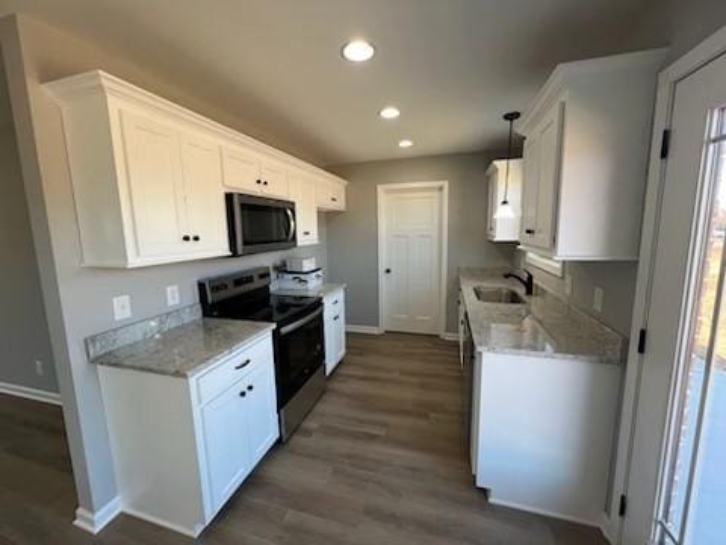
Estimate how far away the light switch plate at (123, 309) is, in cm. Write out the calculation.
Opposite edges: (120, 295), (123, 320)
True span: about 14.2 cm
Span in the image = sqrt((123 - 120)^2 + (320 - 295)^2) = 25 px
Focal length: about 310 px
Distance from the camera = focal length * true span / span in the image = 310 * 14.2 / 25 = 176.1 cm
